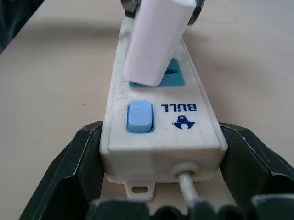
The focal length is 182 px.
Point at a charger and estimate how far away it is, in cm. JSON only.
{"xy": [156, 41], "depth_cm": 8.4}
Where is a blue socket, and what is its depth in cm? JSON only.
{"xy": [172, 79], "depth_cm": 10.6}
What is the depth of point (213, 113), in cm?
8.9
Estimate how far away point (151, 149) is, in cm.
7.5
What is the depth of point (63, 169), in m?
0.060
